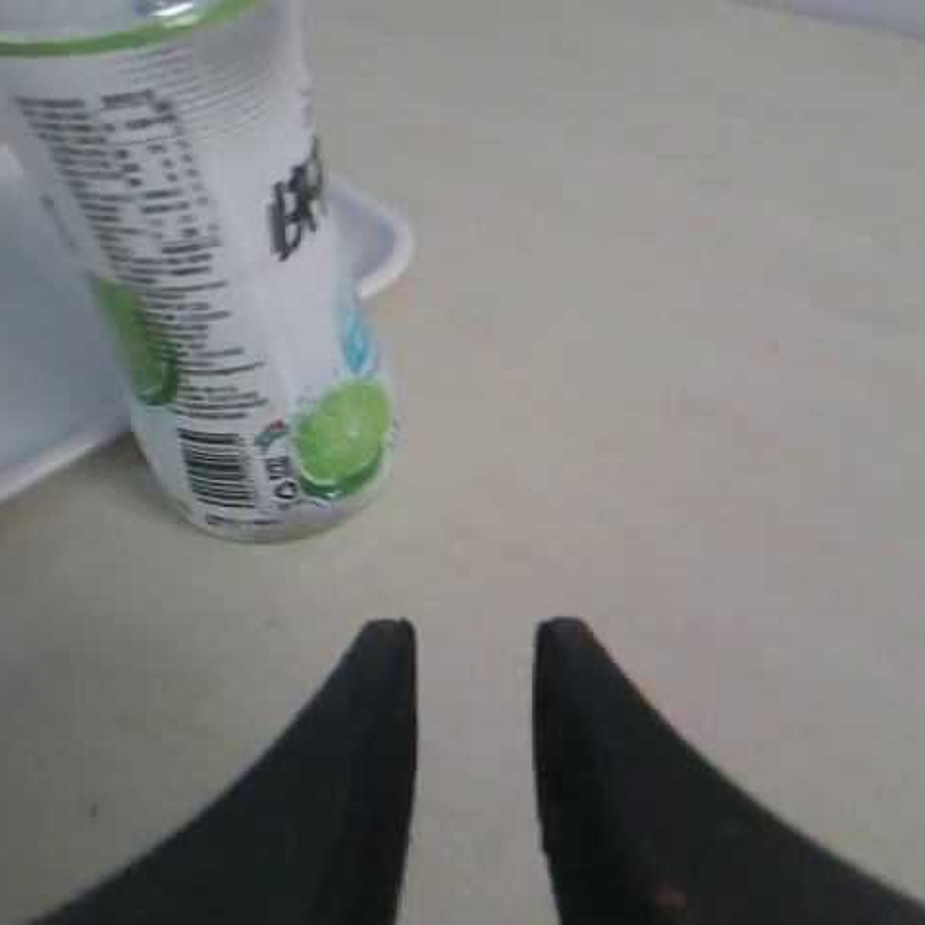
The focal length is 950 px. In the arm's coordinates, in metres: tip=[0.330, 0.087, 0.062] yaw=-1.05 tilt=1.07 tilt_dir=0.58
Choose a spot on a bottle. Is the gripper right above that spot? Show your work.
Bottle: at (158, 114)
Spot straight below the gripper: (514, 909)
Error right in the image ≈ -0.056 m
Error up in the image ≈ 0.103 m
Image right, in the arm's axes = (cos(yaw), sin(yaw)) = (cos(-1.05), sin(-1.05)) = (0.498, -0.867)
Image up, in the arm's axes = (-sin(yaw), cos(yaw)) = (0.867, 0.498)
Move = error right · image right + error up · image up = -0.056 · (0.498, -0.867) + 0.103 · (0.867, 0.498) = (0.061, 0.100) m
Goal = tip + move = (0.330, 0.087) + (0.061, 0.100) = (0.391, 0.187) m
Distance to move = √(0.061² + 0.100²) = 0.117 m
Lined up (within 0.02 m)? 0.117 ≥ 0.02, so no
